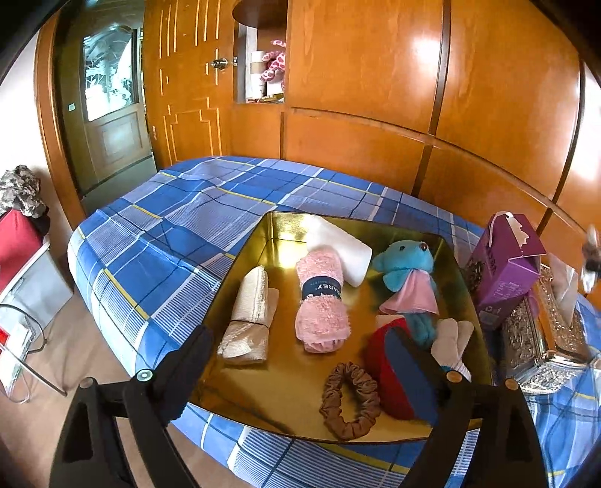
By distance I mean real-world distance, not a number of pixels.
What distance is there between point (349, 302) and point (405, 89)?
0.477 metres

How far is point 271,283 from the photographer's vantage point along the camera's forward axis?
298mm

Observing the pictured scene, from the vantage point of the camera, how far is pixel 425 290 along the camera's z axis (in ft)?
0.805

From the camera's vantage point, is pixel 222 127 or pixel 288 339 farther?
pixel 222 127

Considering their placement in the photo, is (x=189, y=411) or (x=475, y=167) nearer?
(x=189, y=411)

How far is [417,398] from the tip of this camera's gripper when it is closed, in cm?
7.9

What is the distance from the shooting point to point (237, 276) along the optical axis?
0.260 m

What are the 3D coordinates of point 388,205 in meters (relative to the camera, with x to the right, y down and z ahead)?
(0.190, -0.120, 0.457)

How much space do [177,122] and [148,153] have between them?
216.4 centimetres

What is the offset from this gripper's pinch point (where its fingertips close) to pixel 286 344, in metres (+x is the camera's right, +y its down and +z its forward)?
(-0.013, 0.054, 0.105)

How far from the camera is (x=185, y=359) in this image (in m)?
0.078

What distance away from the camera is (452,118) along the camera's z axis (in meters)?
0.353

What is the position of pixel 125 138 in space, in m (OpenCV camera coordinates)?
(-2.402, -1.705, 2.178)

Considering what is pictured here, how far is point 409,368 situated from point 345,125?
0.570 meters

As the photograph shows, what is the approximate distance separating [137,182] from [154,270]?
8.835ft

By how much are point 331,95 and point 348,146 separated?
0.143 meters

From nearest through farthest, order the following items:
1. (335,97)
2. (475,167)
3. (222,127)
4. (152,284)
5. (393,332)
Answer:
(393,332) < (152,284) < (475,167) < (335,97) < (222,127)

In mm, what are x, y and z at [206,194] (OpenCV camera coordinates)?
(-203, -148, 466)

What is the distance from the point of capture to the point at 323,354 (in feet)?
0.749

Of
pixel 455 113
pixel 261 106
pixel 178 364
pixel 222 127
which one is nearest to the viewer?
pixel 178 364

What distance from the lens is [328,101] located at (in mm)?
471

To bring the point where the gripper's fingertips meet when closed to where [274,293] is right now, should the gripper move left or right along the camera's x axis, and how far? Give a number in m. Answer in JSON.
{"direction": "left", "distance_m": 0.028}

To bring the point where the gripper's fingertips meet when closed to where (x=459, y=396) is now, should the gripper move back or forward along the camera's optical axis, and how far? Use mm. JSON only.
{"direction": "back", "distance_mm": 76}

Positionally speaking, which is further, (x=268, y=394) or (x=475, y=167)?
(x=475, y=167)

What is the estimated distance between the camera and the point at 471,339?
19.1cm

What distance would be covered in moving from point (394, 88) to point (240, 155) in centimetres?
53.6

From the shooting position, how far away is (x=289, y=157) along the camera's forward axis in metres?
0.633
